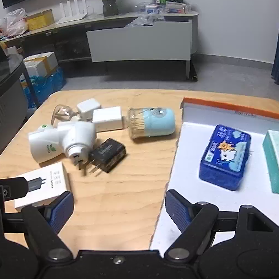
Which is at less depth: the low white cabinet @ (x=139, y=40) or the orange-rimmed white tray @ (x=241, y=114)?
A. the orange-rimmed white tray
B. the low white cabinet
A. the orange-rimmed white tray
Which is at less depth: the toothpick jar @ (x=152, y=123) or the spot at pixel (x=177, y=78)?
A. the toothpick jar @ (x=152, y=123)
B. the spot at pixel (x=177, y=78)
A. the toothpick jar @ (x=152, y=123)
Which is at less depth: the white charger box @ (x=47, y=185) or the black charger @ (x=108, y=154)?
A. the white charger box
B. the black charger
A. the white charger box
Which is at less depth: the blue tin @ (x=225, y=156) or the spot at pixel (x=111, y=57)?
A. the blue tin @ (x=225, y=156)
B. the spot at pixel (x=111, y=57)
A. the blue tin @ (x=225, y=156)
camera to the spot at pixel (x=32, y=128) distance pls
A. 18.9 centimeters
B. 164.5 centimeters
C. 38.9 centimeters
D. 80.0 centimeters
C. 38.9 centimeters
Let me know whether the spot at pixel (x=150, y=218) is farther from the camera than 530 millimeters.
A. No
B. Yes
A. No
